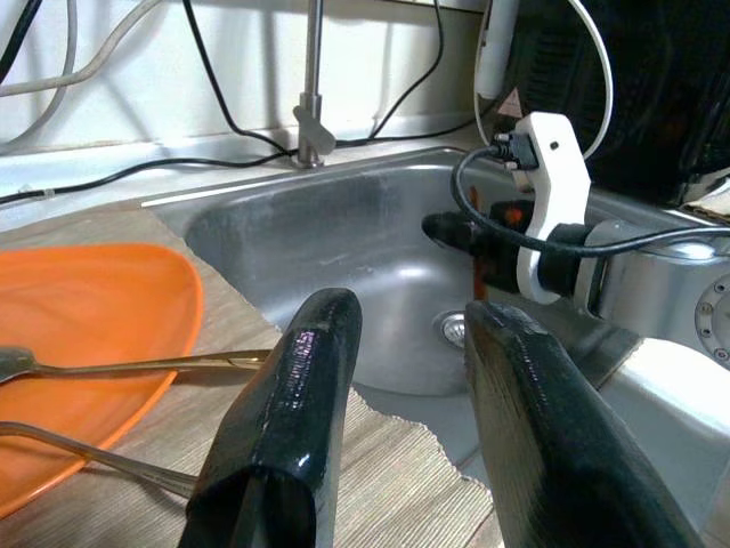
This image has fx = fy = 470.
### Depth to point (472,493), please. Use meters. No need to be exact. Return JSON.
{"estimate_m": 0.20}

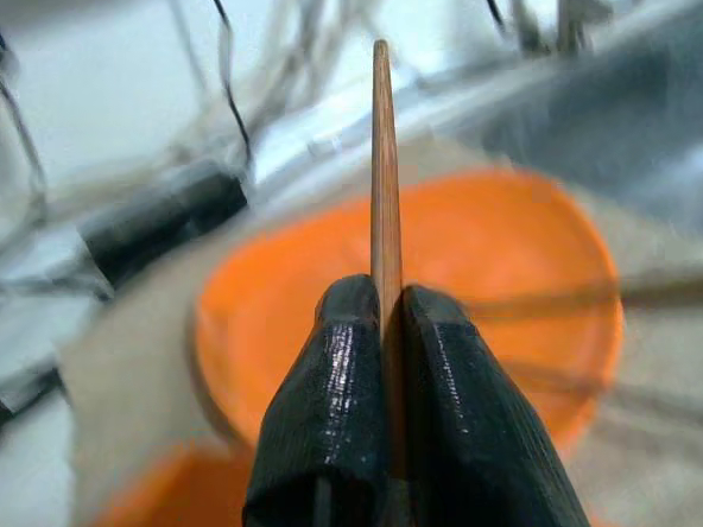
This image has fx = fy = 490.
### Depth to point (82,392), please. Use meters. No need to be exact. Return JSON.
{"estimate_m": 0.28}

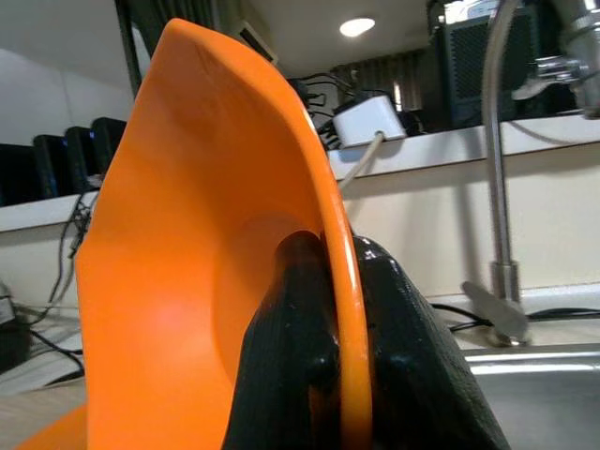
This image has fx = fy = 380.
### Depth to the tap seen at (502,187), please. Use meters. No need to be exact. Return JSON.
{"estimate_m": 0.38}

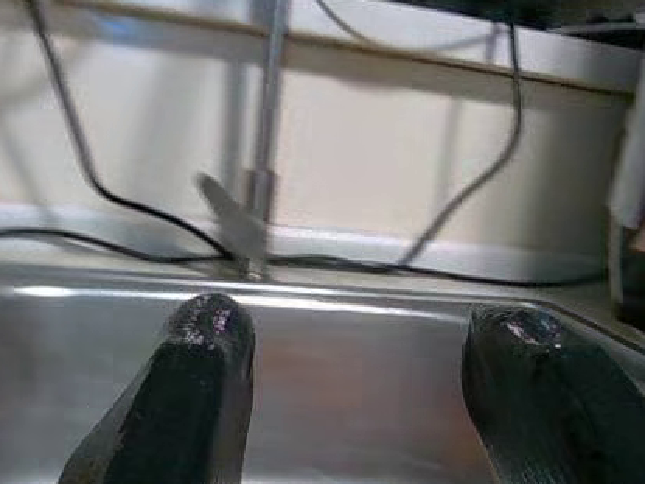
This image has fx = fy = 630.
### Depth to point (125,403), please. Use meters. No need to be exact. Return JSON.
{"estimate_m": 0.07}

